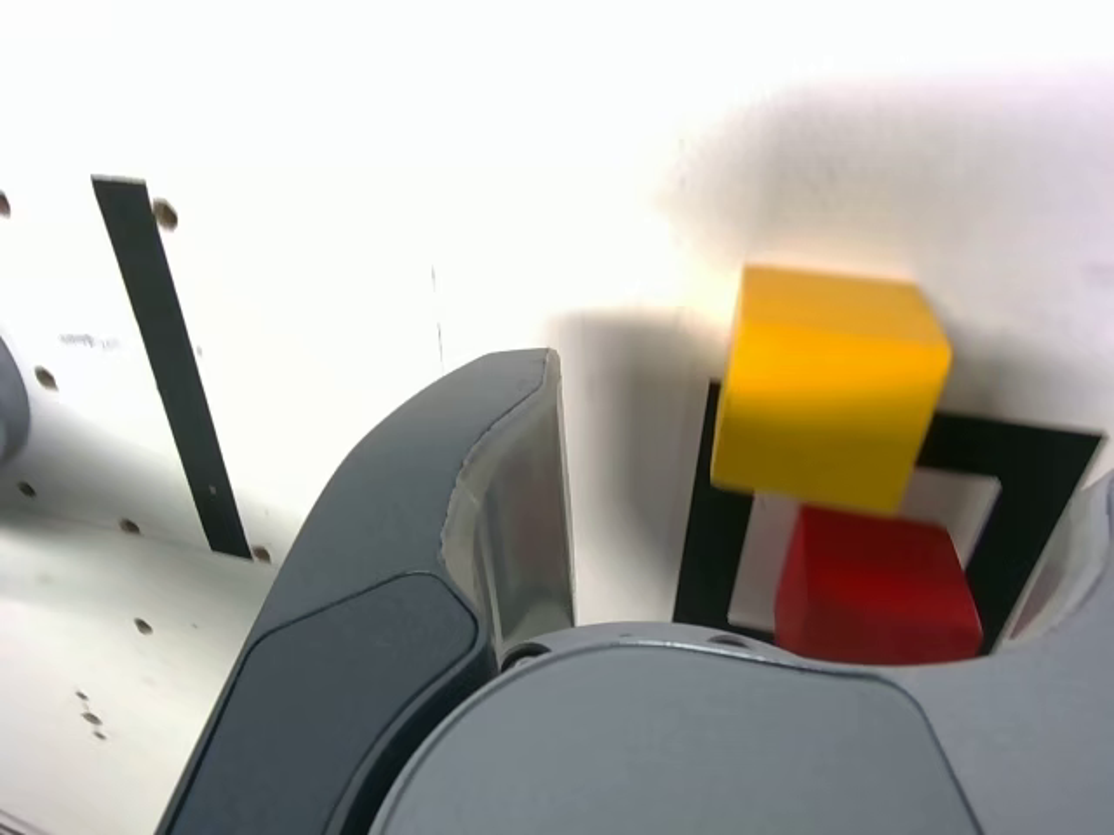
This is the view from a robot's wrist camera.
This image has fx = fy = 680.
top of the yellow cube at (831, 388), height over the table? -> ~4.0 cm.
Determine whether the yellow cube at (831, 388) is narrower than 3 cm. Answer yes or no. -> No.
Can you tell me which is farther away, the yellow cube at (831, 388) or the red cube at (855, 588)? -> The red cube.
